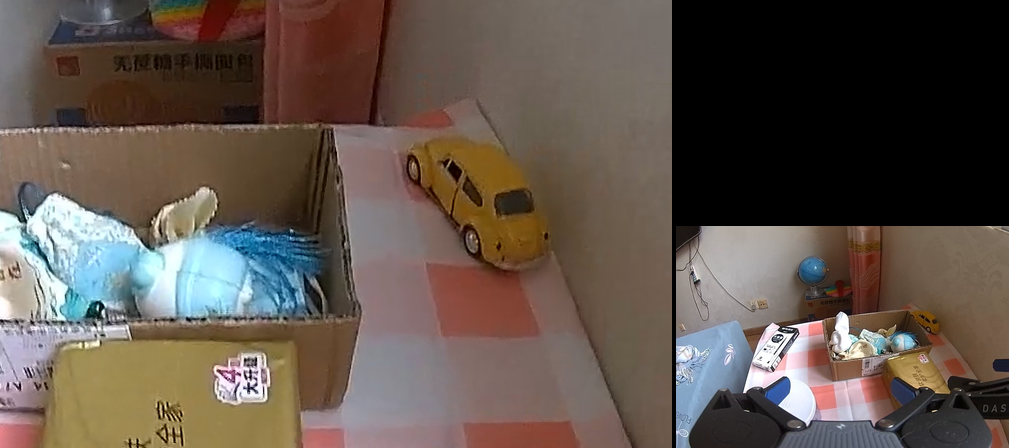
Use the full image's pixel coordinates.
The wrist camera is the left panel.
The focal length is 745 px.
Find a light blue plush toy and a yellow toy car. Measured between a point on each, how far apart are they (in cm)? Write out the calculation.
Light blue plush toy: pixel (194, 275), depth ≈ 32.8 cm
Yellow toy car: pixel (478, 203), depth ≈ 40.9 cm
Gap in the image plane ≈ 15.6 cm
Depth gap = 40.9 - 32.8 = 8.1 cm
Distance = √(gap in the image plane² + depth gap²) = √(15.6² + 8.1²) = 17.6 cm
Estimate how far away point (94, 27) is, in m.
1.043
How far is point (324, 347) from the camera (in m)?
0.302
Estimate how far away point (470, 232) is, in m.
0.418
